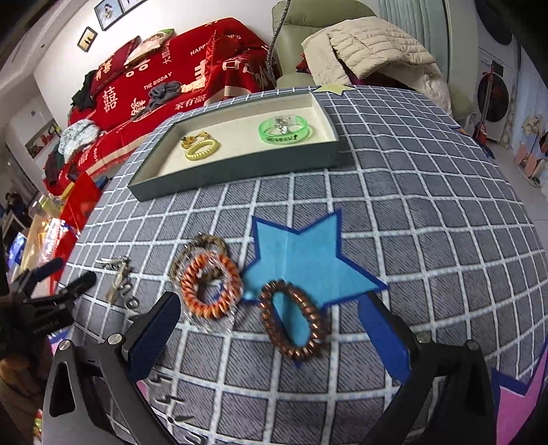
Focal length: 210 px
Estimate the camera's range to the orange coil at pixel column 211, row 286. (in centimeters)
17.3

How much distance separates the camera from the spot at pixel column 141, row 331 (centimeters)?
6.7

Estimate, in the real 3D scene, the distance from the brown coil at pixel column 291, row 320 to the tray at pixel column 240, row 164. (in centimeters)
17.1

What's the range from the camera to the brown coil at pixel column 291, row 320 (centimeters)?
14.2

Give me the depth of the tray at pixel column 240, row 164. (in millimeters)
227

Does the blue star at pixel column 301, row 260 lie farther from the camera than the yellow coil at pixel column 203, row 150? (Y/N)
N

